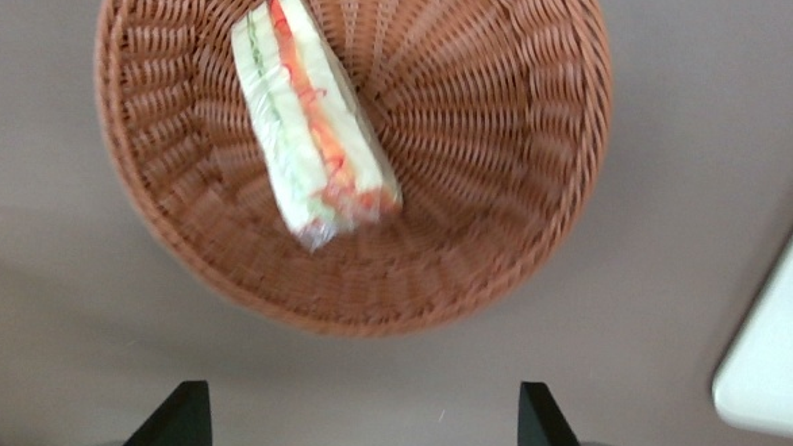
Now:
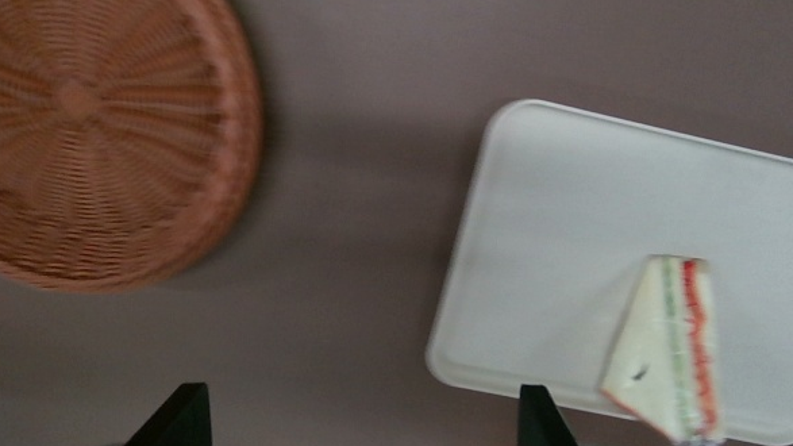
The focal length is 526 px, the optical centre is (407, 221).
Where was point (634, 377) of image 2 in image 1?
out of view
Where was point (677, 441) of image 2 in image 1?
out of view
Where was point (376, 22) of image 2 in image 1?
[733, 11]
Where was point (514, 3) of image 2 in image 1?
out of view
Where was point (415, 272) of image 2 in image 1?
[712, 300]
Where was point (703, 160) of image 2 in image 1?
out of view
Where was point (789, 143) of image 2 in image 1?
out of view
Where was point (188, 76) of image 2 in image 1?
[490, 83]
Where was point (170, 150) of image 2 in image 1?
[455, 170]
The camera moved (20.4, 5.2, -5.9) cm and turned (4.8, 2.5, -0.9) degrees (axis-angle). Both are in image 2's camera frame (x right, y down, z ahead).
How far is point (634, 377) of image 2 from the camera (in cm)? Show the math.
In image 1: out of view, so can't triangulate
Depth by eye ≈ 43.9 cm
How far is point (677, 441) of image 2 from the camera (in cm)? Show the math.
In image 1: out of view, so can't triangulate
Depth by eye ≈ 38.9 cm
